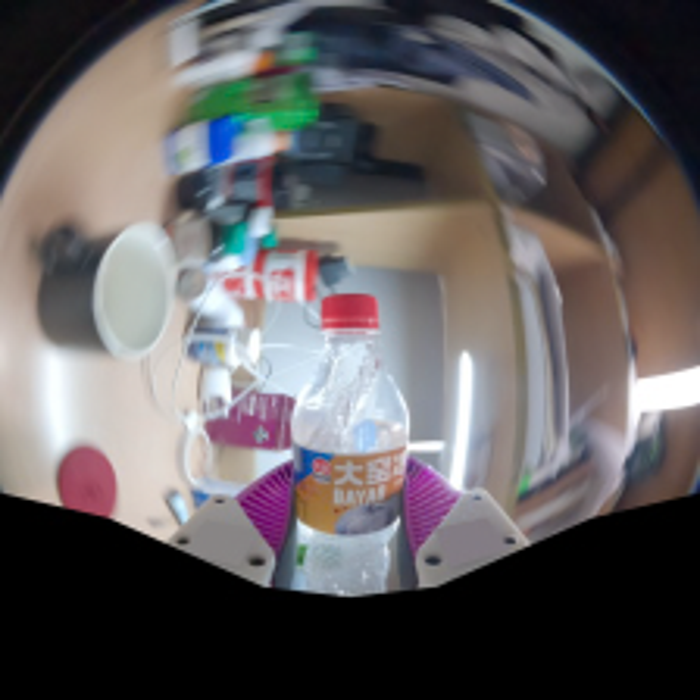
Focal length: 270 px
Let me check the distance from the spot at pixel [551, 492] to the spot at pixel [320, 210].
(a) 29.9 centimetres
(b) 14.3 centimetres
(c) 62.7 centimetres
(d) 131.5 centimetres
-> (c)
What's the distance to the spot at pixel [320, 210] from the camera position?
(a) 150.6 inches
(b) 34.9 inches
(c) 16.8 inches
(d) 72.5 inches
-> (c)
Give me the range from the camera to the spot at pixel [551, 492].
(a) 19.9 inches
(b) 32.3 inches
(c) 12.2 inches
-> (c)
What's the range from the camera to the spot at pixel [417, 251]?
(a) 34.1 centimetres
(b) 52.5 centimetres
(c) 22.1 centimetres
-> (b)
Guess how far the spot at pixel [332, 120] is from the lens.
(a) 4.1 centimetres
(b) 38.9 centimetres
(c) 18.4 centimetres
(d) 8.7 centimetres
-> (b)
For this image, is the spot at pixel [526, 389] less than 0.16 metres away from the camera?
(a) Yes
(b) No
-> (b)
